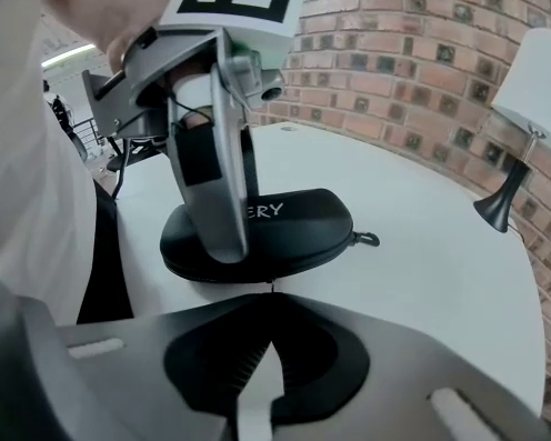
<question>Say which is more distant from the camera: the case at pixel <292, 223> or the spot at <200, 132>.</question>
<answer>The case at pixel <292, 223></answer>
